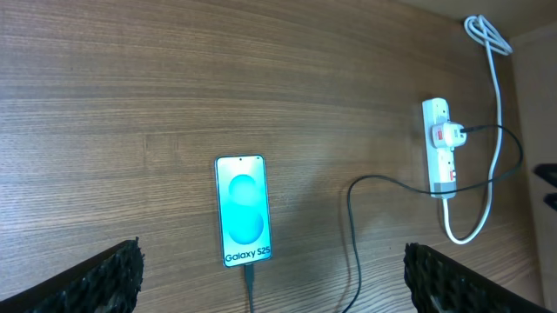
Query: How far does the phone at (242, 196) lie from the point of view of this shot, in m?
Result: 0.384 meters
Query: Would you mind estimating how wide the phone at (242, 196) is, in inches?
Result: 2.7 inches
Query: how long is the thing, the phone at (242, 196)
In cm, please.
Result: 14.4 centimeters
